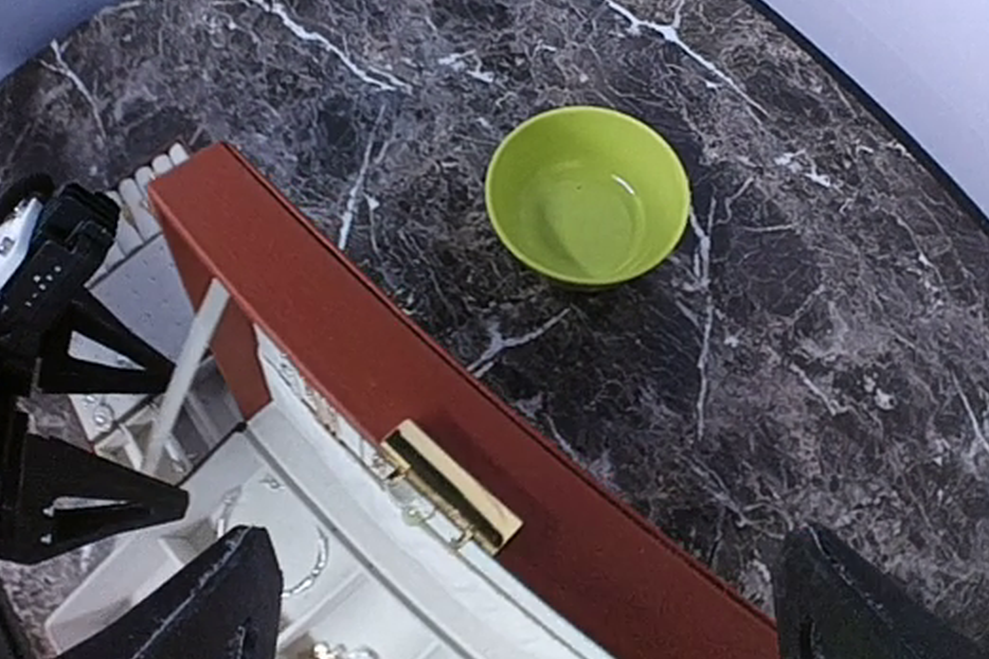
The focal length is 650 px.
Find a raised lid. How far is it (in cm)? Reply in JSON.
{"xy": [362, 343], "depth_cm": 14.3}
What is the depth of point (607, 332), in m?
0.374
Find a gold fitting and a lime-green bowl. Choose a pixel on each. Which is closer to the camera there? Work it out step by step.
Gold fitting: pixel (448, 485), depth ≈ 12.3 cm
Lime-green bowl: pixel (590, 195), depth ≈ 39.7 cm
Depths: 12.3 < 39.7
Answer: gold fitting
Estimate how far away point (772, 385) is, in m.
0.360
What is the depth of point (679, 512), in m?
0.328
